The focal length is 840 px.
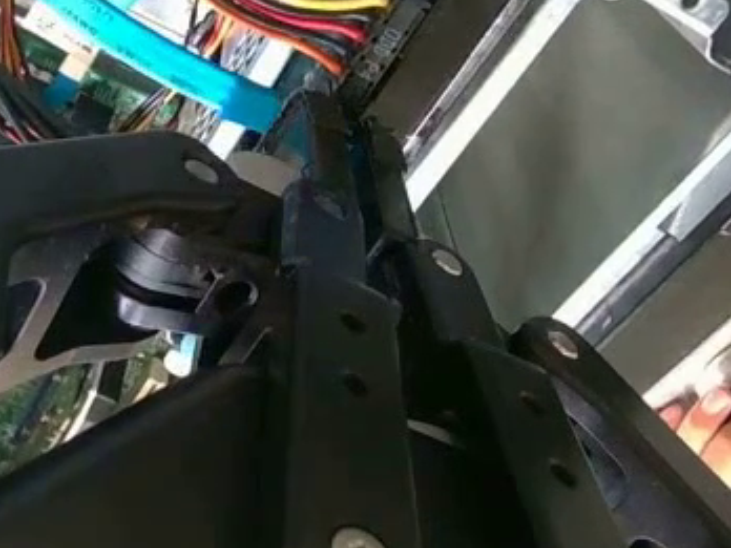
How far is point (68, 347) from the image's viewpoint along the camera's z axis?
9.9 cm

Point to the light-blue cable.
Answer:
[91, 17]

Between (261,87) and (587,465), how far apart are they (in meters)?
0.096

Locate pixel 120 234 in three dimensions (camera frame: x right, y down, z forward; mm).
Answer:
(-30, -5, 100)

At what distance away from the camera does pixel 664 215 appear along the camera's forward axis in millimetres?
168

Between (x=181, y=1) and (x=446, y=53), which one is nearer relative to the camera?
(x=446, y=53)

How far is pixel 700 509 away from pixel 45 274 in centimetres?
7.9

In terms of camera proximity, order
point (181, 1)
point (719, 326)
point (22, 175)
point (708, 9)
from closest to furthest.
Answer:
point (22, 175) → point (708, 9) → point (719, 326) → point (181, 1)

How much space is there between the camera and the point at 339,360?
0.280 feet

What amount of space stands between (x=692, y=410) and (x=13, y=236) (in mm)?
410

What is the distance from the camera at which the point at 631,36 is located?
9.11 inches

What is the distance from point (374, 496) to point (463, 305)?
0.051 meters

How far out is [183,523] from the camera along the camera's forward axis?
0.068 meters

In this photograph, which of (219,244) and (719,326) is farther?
(719,326)

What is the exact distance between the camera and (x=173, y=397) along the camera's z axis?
79mm

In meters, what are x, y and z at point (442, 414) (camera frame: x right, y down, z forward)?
(0.009, 0.017, 0.103)

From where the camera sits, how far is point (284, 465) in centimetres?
7.0

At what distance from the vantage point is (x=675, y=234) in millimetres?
169
